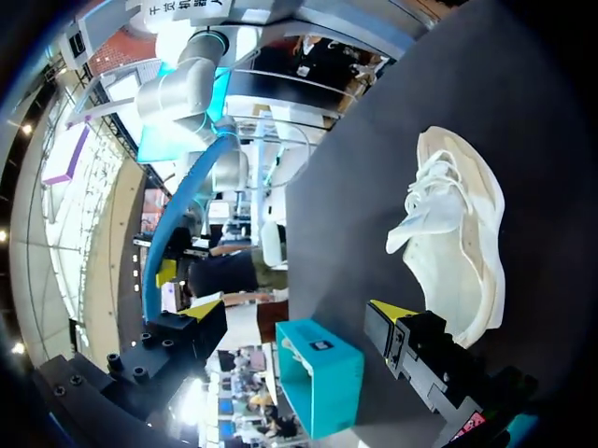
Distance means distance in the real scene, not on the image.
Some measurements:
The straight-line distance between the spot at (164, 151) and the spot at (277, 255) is 1.2 m.
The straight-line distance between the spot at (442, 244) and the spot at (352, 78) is 2.1 m.
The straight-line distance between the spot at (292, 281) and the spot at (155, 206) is 6.1 m.
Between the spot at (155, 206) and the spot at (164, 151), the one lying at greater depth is the spot at (155, 206).
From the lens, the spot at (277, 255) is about 1.7 m away.
